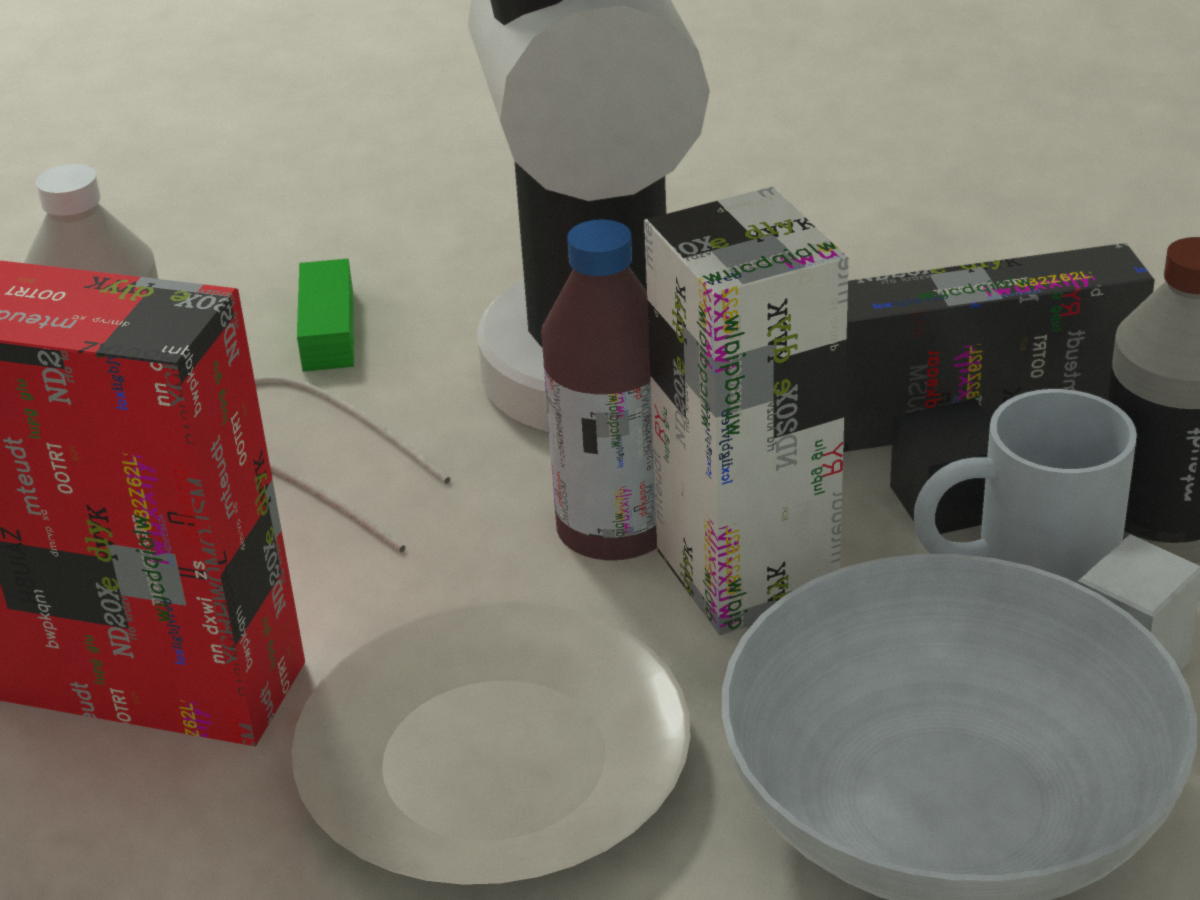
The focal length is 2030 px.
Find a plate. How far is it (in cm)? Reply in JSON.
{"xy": [491, 743], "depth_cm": 92.2}
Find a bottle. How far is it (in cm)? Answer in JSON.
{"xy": [601, 399], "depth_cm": 97.1}
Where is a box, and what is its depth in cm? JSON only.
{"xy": [984, 334], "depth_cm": 106.4}
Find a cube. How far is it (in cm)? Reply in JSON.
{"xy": [935, 449], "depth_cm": 101.6}
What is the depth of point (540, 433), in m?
1.121
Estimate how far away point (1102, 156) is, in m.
1.344
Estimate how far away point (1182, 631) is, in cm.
92.4
